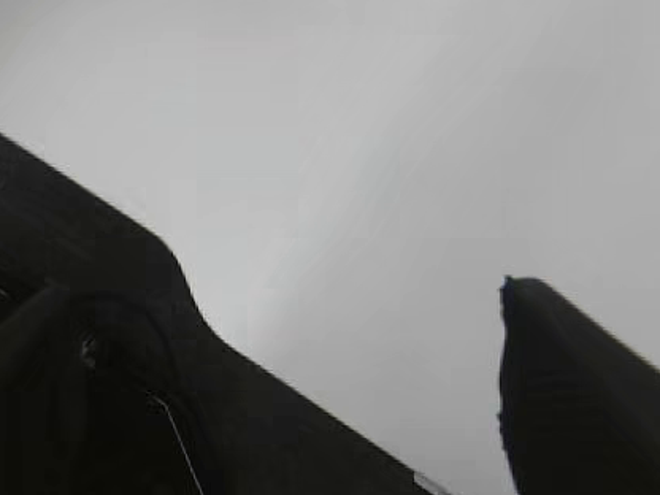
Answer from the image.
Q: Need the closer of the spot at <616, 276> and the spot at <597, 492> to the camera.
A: The spot at <597, 492>.
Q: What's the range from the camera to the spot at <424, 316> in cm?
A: 36.9 cm.
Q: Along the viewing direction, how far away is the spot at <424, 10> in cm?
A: 40.0 cm.
